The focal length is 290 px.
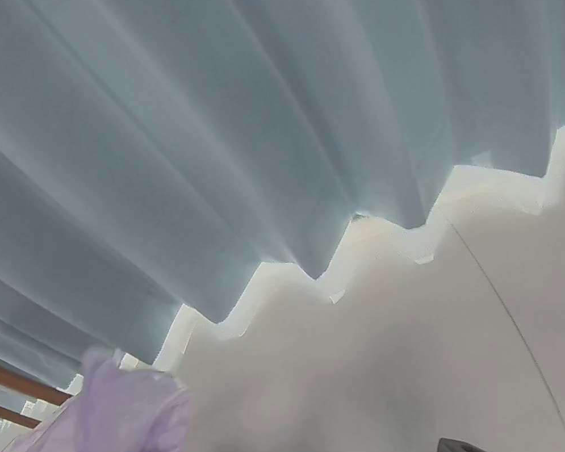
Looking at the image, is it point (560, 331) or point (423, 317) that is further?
point (423, 317)

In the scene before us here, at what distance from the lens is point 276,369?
1.271ft

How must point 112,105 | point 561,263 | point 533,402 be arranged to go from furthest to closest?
point 112,105, point 561,263, point 533,402

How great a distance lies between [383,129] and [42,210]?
1.695ft

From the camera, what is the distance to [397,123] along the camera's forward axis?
303 millimetres

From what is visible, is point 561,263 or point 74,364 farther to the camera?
point 74,364

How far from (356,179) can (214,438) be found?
43.2 cm

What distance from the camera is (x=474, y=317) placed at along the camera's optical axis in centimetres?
29.0

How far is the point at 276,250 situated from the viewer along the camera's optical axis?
0.468 meters

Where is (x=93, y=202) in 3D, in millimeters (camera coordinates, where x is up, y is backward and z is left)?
(41, -352, 241)

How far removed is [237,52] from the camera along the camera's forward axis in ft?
1.040

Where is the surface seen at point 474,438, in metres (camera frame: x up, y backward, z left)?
(-0.197, -0.201, -0.192)

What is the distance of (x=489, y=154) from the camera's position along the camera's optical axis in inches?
14.92

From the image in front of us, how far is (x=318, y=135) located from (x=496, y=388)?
1.208 ft

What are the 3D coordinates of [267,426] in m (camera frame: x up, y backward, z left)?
(-0.262, -0.329, 0.024)

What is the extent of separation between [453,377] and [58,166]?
0.521 meters

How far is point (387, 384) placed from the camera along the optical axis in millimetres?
291

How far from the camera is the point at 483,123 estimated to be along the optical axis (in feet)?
1.169

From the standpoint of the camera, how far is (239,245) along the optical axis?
50.9 centimetres

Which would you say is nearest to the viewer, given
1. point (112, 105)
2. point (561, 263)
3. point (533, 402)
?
point (533, 402)

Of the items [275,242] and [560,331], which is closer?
[560,331]

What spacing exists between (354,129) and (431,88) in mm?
121

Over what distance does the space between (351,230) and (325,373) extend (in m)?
0.250
